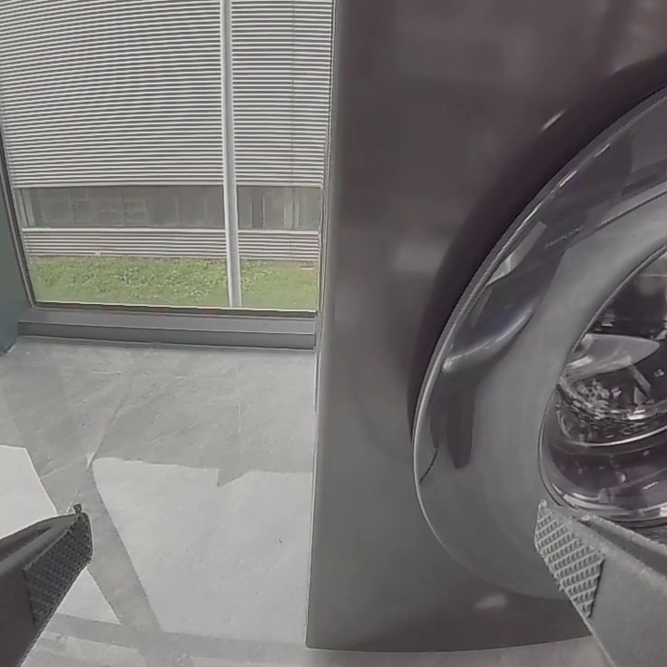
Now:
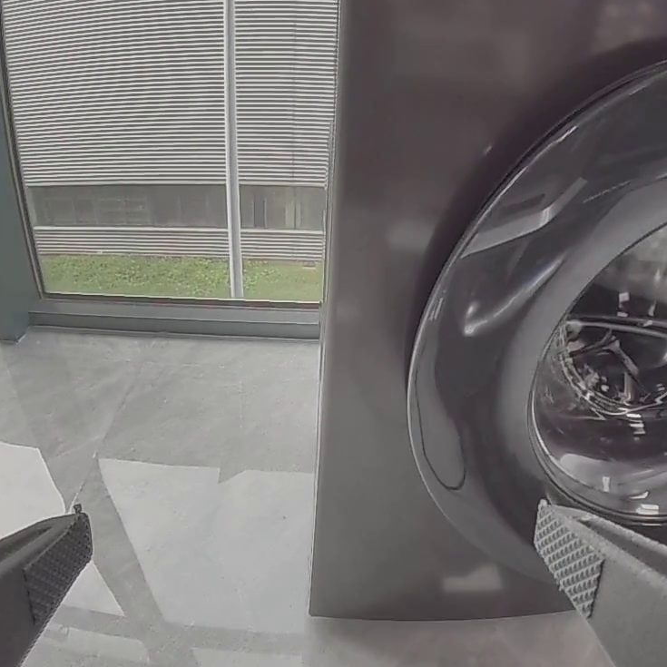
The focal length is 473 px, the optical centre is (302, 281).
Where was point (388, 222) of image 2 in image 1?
[390, 243]
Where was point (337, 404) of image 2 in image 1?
[333, 439]
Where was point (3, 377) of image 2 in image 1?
out of view
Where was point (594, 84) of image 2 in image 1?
[624, 86]
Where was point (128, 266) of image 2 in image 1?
[122, 274]
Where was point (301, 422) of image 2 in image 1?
[299, 438]
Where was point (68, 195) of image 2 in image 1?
[65, 197]
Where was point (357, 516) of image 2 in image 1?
[355, 551]
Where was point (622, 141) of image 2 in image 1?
[657, 151]
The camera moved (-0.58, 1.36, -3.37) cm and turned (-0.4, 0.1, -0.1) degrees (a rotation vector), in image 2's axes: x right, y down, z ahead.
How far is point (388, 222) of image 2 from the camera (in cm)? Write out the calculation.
In image 1: (390, 243)
Lens distortion: small
Without the rotation = (390, 243) rotated by (0.4, -0.1, 0.1) degrees = (389, 240)
Shift in y = 240 - 222 = 18 px
Pixels from centre = 240 - 281 = -41 px
Depth = (focal length × move down - pixels from centre × move ahead) / shift = (473 × 1.36 - (-41) × (-3.37)) / 18 = (643.28 - 138.17) / 18 = 505.11 / 18 = 28.1 cm
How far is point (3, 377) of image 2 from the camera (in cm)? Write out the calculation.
In image 1: out of view, so can't triangulate
Depth by eye ≈ 94.6 cm
